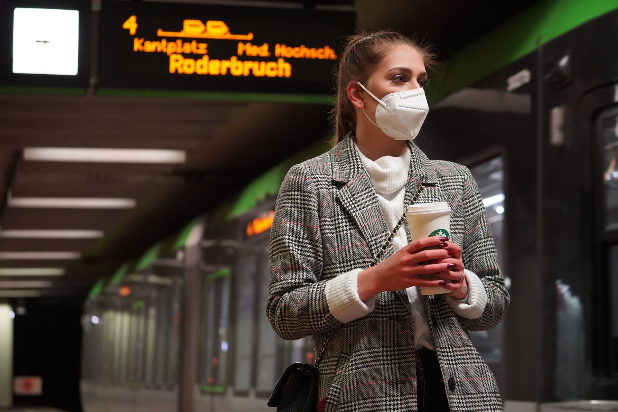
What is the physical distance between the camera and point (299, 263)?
199 cm

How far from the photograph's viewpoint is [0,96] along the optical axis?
26.1 ft

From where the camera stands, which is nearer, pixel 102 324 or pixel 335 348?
pixel 335 348

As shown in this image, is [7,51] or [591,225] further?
[7,51]

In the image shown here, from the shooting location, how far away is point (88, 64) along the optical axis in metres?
5.02

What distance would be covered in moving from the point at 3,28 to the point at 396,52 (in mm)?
3500

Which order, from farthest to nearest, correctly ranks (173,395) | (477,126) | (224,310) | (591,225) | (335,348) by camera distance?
(173,395)
(224,310)
(477,126)
(591,225)
(335,348)

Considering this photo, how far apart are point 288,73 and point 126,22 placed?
0.97m

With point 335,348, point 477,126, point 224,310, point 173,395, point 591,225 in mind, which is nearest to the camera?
point 335,348

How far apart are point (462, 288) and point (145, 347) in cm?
1337

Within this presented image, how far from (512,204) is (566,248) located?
0.46 m

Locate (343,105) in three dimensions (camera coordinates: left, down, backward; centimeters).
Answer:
(-9, -26, -232)

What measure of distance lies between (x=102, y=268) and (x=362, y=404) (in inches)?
876

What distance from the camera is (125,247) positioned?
19719mm

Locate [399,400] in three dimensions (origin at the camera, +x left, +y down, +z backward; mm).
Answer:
(-195, 420, -1907)

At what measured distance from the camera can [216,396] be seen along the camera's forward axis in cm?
964

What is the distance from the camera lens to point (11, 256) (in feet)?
68.4

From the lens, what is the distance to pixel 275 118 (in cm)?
898

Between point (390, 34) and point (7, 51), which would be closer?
point (390, 34)

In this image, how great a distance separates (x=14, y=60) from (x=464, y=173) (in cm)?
350

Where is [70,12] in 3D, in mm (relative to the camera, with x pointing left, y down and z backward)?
(1376, -1116, -5090)

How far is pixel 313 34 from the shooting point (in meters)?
5.24

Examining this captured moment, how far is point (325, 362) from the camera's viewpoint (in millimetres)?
2023
